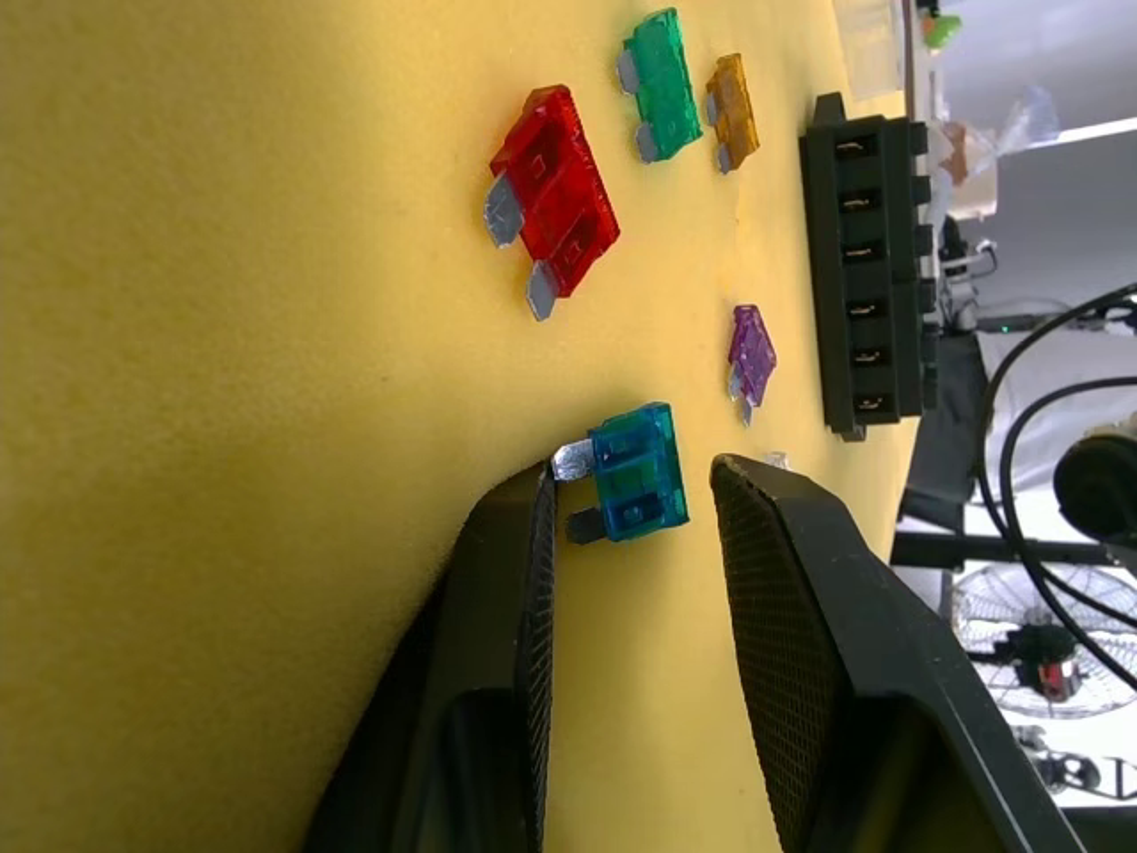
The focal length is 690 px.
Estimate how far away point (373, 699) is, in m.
0.063
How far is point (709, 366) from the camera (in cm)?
13.7
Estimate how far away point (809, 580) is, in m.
0.064
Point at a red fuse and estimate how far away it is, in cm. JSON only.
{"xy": [555, 185], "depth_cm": 8.3}
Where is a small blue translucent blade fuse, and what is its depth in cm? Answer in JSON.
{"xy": [635, 470], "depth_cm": 9.0}
